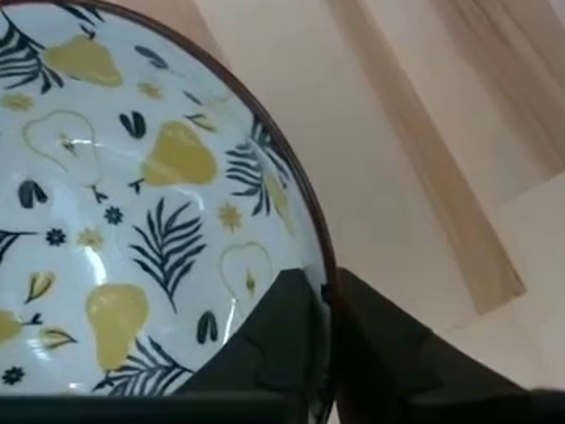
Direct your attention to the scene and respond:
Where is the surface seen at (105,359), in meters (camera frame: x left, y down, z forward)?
(0.048, 0.040, 0.138)

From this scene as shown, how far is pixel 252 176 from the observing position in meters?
0.12

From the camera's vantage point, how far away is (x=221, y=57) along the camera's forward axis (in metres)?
0.15

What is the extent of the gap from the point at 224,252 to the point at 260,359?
6.4 cm

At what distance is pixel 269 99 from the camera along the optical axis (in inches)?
5.91

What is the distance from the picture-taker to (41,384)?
0.14 metres

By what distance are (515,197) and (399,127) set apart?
0.125ft

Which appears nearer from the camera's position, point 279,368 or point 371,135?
point 279,368

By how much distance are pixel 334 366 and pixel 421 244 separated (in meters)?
0.07

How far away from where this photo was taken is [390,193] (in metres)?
0.15

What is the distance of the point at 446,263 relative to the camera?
148 mm

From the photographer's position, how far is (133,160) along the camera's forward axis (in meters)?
0.13

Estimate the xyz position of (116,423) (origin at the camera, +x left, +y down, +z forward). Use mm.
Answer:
(12, 15, 35)

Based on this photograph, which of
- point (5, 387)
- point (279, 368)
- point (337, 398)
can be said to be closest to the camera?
point (279, 368)

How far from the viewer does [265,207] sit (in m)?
0.12

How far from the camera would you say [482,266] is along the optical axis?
0.481 feet

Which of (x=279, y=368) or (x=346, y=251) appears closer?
(x=279, y=368)

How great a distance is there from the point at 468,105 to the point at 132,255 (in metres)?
0.10

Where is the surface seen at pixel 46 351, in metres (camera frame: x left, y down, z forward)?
(0.065, 0.038, 0.137)

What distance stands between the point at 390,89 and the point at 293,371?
0.338 ft

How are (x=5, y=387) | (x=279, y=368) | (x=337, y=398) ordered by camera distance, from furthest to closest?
(x=5, y=387) → (x=337, y=398) → (x=279, y=368)

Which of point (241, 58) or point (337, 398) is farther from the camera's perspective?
point (241, 58)

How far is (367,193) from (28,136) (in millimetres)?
93
